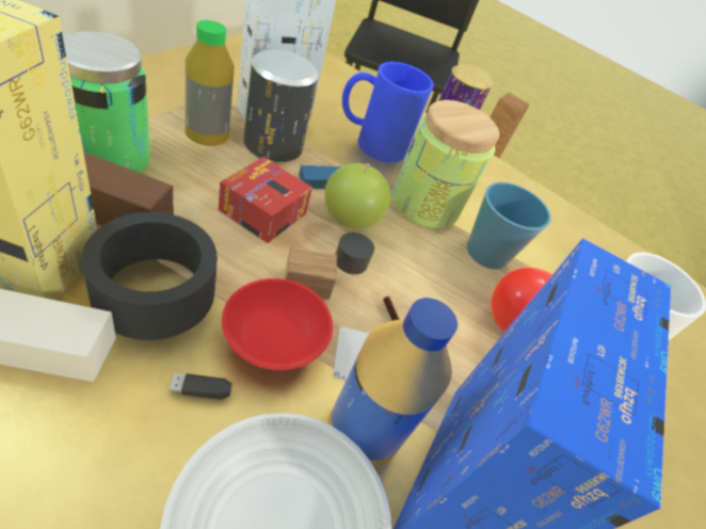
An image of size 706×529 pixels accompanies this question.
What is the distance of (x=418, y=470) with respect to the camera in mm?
383

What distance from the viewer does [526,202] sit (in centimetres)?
56.0

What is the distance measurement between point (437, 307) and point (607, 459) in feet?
0.400

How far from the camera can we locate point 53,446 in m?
0.332

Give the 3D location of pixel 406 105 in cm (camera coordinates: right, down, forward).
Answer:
(6.6, -19.6, 59.9)

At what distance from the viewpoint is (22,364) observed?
357 mm

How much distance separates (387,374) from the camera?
0.974ft

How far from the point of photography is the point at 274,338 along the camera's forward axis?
42.7 centimetres

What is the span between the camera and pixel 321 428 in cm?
35.3

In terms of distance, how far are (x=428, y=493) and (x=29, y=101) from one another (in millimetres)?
343

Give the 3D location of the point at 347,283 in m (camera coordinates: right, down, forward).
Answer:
(-0.006, 0.019, 0.497)

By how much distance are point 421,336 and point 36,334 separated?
0.269m

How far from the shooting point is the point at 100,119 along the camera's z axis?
45.3 centimetres

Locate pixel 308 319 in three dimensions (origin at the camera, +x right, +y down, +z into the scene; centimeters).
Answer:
(-4.0, 5.0, 44.4)

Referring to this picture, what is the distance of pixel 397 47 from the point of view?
1.955 m

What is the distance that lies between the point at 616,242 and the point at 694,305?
0.240 meters
